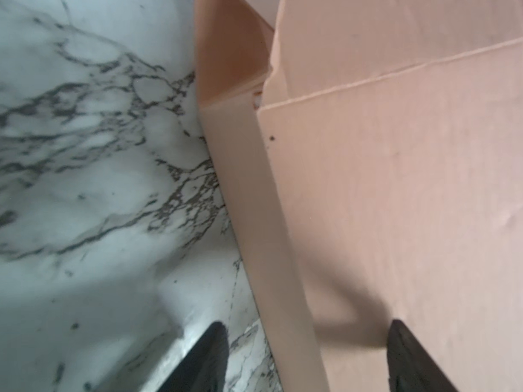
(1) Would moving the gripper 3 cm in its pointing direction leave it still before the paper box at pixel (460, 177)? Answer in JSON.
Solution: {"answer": false}
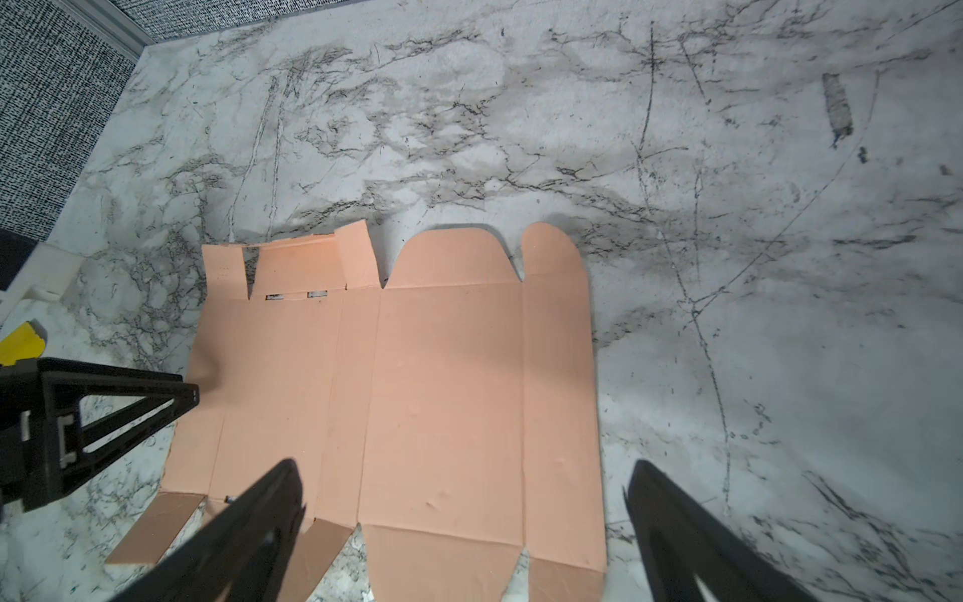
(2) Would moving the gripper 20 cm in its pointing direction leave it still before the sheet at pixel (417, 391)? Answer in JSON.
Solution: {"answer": false}
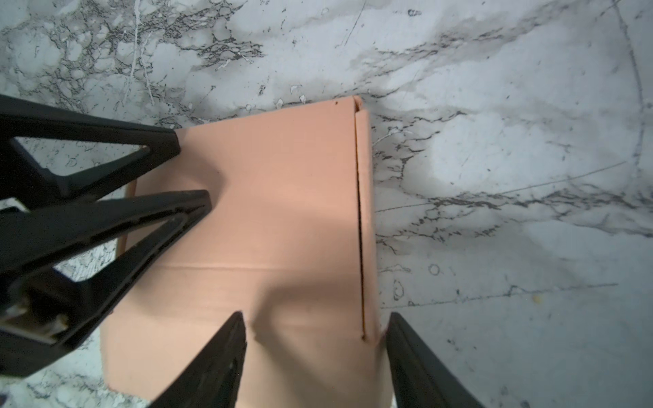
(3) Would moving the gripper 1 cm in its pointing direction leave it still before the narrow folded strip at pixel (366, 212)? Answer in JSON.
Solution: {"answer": true}
